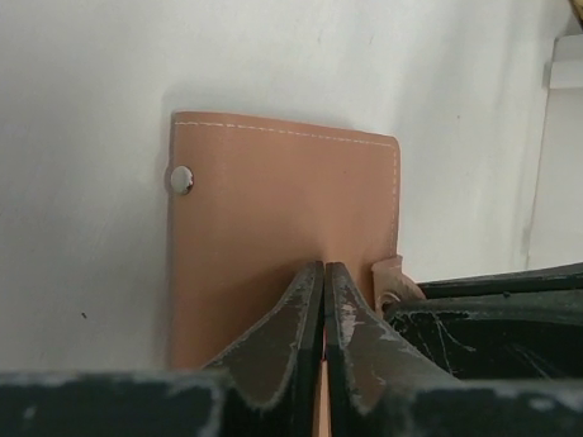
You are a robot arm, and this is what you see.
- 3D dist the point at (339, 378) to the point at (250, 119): 7.5 cm.
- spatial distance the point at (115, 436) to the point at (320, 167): 12.2 cm.
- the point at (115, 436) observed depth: 3.2 cm.
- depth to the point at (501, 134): 25.2 cm.
